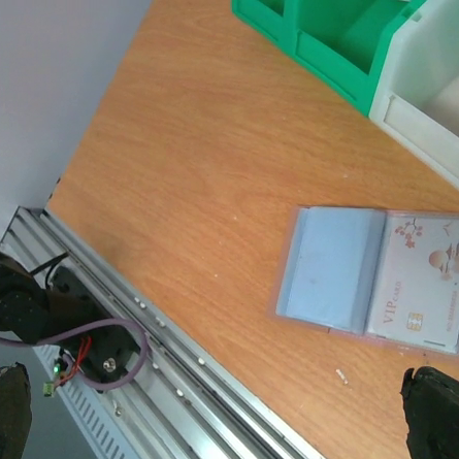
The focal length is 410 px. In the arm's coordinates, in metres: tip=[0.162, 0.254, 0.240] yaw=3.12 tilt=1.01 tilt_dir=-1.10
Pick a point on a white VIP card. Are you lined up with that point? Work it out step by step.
White VIP card: at (420, 296)
Going straight down, the gripper lands at: (425, 402)
Gap right in the picture ≈ 0.011 m
Gap up in the picture ≈ 0.068 m
Picture right, in the arm's axes = (cos(yaw), sin(yaw)) = (cos(3.12), sin(3.12)) = (-1.000, 0.022)
Picture up, in the arm's axes = (-sin(yaw), cos(yaw)) = (-0.022, -1.000)
Move = gap right * picture right + gap up * picture up = 0.011 * (-1.000, 0.022) + 0.068 * (-0.022, -1.000) = (-0.012, -0.068) m
New position = tip + move = (0.162, 0.254) + (-0.012, -0.068) = (0.150, 0.186) m
Length of the move = sqrt((-0.012)^2 + (-0.068)^2) = 0.069 m
Lined up (within 0.02 m)? 0.069 >= 0.02, so no
